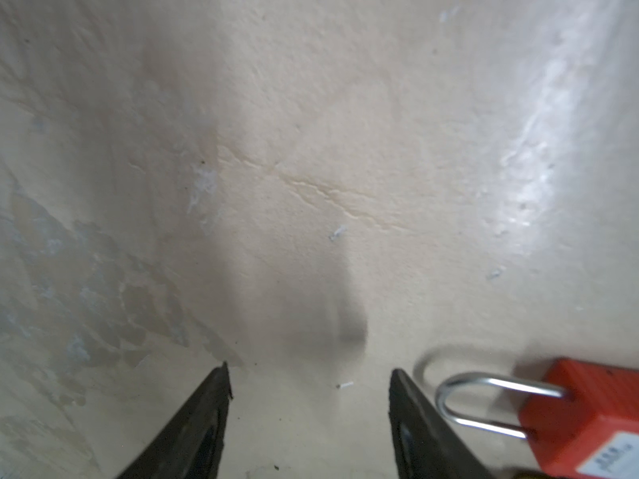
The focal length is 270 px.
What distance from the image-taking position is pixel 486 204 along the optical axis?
0.08 meters

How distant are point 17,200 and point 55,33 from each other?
68 millimetres

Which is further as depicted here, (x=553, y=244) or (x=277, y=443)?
(x=277, y=443)

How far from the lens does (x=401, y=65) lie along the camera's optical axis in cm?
6.6

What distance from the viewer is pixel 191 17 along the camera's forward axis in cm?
6.5

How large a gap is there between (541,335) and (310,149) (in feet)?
0.34

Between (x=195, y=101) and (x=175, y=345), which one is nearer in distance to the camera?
(x=195, y=101)

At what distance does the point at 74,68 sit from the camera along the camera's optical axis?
0.245 ft

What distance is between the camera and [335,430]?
15.2 cm

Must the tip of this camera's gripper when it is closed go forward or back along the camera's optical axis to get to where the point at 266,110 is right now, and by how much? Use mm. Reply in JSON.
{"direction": "back", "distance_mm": 21}

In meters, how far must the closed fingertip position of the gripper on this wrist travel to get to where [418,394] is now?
0.04

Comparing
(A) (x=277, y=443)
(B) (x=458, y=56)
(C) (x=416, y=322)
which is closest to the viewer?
(B) (x=458, y=56)

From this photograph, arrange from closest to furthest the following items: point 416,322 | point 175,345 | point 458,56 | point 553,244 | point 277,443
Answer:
point 458,56 < point 553,244 < point 416,322 < point 175,345 < point 277,443

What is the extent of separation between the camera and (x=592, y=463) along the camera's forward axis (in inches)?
4.00

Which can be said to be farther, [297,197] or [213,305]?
[213,305]

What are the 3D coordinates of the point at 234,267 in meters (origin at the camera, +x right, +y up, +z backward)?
(-0.033, -0.010, -0.104)

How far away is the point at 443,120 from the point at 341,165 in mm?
29

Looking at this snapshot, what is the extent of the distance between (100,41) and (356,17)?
7.0cm

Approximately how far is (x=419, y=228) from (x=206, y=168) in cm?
7.1

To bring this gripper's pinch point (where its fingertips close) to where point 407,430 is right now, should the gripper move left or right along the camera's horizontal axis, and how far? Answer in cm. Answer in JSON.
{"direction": "right", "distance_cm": 3.1}

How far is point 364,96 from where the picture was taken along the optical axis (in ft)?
0.23

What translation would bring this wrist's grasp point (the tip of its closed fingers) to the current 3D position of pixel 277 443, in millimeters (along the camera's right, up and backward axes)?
(-22, -70, -74)

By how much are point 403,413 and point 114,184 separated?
0.395 ft

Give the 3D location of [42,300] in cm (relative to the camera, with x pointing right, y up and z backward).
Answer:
(-13.9, -2.9, -13.0)

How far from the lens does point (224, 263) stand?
10.4cm

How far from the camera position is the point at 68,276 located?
0.12 metres

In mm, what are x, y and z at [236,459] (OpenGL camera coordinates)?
(-58, -143, -189)
